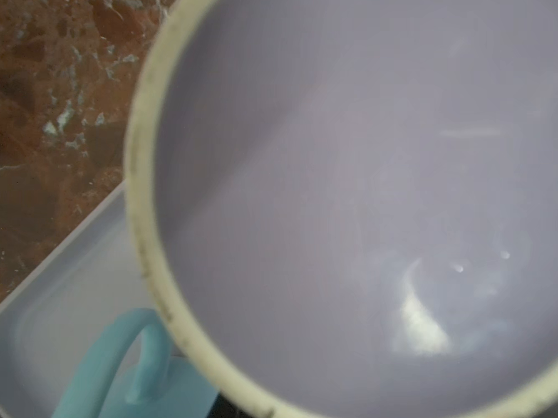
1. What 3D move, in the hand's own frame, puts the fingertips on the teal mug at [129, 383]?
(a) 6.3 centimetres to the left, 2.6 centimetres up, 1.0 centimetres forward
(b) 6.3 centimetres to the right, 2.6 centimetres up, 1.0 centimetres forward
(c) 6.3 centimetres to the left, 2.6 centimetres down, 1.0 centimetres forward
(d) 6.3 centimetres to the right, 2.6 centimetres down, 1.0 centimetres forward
c
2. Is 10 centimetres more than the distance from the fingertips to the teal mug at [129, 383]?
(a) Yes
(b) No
a
